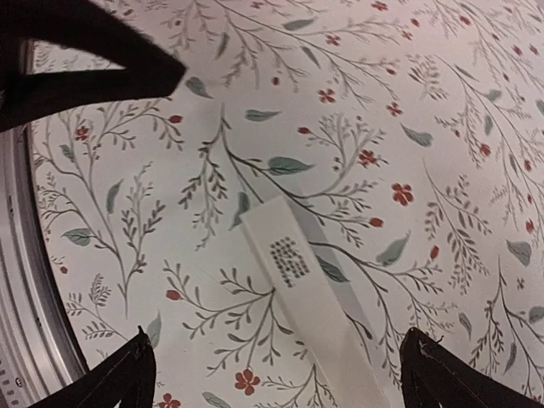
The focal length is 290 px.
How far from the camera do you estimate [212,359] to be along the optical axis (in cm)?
17.3

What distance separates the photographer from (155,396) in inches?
6.60

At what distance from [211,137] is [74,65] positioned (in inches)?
7.86

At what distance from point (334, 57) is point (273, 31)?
0.061 metres

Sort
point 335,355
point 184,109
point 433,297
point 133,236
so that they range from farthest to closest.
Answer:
1. point 184,109
2. point 133,236
3. point 433,297
4. point 335,355

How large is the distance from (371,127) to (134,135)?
18.6 cm

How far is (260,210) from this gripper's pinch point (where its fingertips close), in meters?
0.089

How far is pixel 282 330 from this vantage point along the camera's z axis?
0.176m

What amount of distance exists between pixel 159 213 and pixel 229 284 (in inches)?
2.81

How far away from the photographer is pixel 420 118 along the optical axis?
0.203 m

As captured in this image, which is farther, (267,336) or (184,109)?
(184,109)

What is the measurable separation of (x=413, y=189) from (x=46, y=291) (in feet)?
1.010

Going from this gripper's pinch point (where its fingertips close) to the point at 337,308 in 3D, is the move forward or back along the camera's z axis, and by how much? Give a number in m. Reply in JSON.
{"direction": "forward", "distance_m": 0.061}

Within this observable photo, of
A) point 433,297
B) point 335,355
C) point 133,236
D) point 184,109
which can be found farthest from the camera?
point 184,109

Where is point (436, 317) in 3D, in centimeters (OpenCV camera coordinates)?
(11.4, 8.1, 17.0)

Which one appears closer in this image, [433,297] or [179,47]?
[433,297]

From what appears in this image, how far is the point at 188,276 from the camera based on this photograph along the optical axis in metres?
0.187

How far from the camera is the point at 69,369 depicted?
0.567 feet

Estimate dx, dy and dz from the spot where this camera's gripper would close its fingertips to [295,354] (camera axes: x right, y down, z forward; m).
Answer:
(0.013, 0.048, 0.078)

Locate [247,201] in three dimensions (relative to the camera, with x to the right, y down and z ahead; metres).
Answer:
(-0.017, 0.000, 0.196)

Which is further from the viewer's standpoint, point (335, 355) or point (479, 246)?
point (479, 246)

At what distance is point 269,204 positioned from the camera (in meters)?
0.168

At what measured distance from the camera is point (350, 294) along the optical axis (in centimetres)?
17.9

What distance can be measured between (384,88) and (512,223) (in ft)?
0.504

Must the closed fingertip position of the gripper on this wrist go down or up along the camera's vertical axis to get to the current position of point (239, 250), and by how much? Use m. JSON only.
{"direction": "up", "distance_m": 0.021}

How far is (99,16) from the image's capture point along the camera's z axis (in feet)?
0.181

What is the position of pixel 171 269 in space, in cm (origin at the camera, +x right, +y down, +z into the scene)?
(-7.0, 4.7, 18.8)
